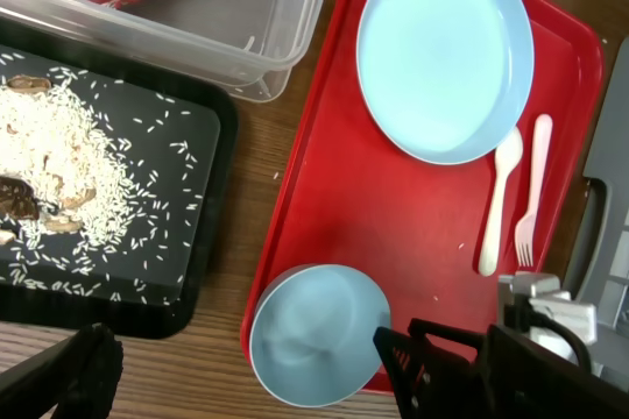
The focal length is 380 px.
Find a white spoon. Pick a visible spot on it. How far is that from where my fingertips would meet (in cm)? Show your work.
Where the fingertips would meet: at (297, 344), depth ≈ 9.5 cm
White spoon: at (508, 153), depth ≈ 37.6 cm
Ahead = object depth - fingertip depth = 37.6 - 9.5 = 28.1 cm
Right of the fingertips ≈ 20.8 cm
Down from the fingertips ≈ -9.1 cm
Total distance = √(ahead² + right² + down²) = √(28.1² + 20.8² + (-9.1)²) = 36.1 cm
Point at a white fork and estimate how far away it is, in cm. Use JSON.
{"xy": [542, 132], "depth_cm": 38.5}
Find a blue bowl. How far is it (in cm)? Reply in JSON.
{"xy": [444, 48], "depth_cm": 34.6}
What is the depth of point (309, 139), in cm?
32.2
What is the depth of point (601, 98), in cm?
41.6
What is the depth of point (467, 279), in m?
0.390
